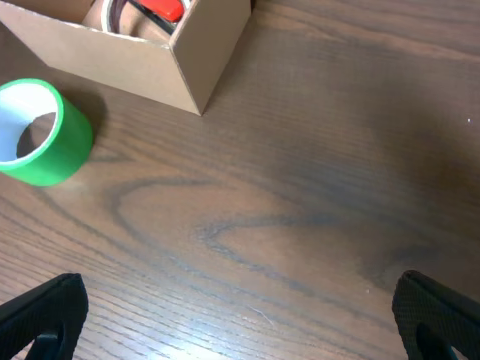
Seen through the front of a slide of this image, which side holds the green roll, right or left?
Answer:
left
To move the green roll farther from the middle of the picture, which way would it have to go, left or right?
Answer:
left
